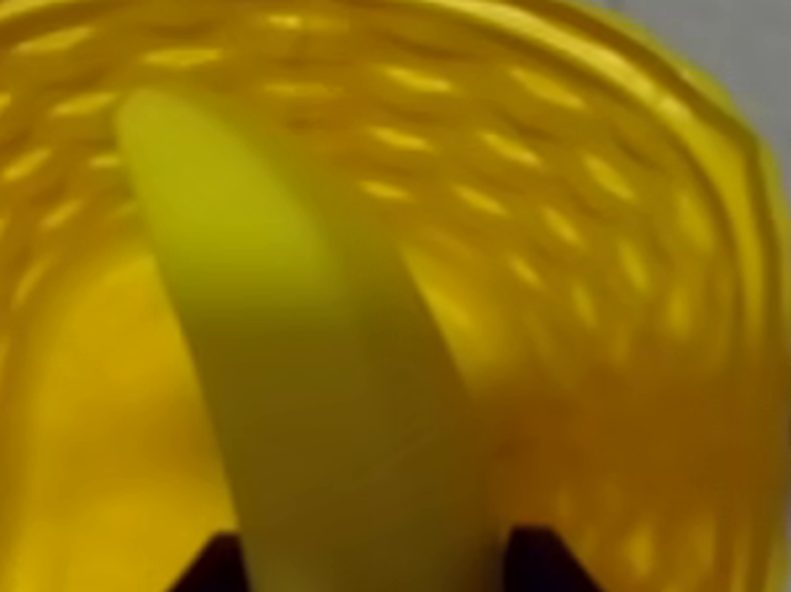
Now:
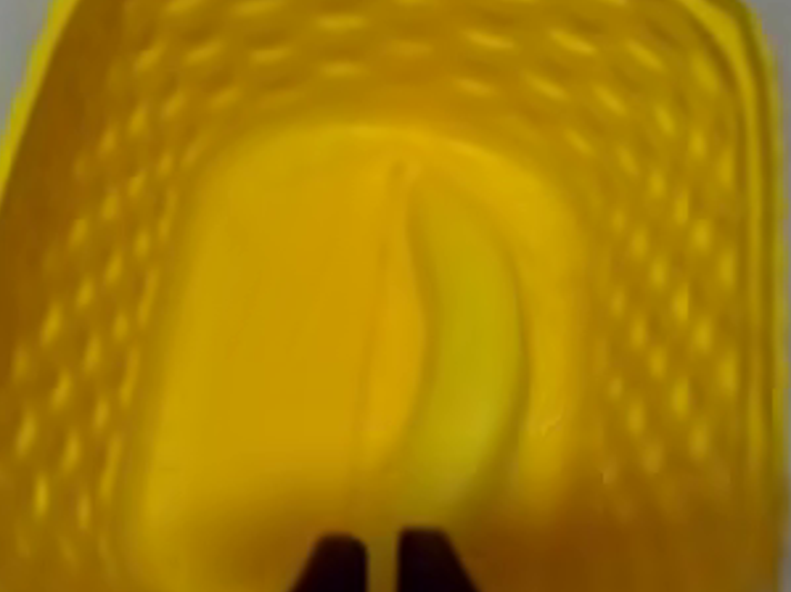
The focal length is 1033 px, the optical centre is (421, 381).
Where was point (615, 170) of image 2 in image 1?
[568, 315]
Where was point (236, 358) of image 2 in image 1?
[90, 553]
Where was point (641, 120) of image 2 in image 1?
[604, 258]
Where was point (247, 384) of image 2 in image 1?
[103, 588]
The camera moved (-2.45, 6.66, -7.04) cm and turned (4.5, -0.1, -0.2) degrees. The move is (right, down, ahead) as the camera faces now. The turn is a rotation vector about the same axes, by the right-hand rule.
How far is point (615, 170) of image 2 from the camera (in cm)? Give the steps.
Match in image 1: (568, 315)
Lens distortion: small
Corrected for the turn = (568, 315) rotated by (-4.5, 0.1, 0.2) degrees = (570, 397)
Shift in y = 397 - 170 = 227 px
Pixels from centre = 397 - 381 = 16 px
Depth = (focal length * move down - pixels from centre * move ahead) / shift = (1033 * 6.66 - 16 * (-7.04)) / 227 = (6879.78 - (-112.64)) / 227 = 6992.42 / 227 = 30.8 cm
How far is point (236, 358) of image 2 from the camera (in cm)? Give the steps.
Match in image 1: (90, 553)
Lens distortion: too large to triangulate
Depth by eye ≈ 30.3 cm
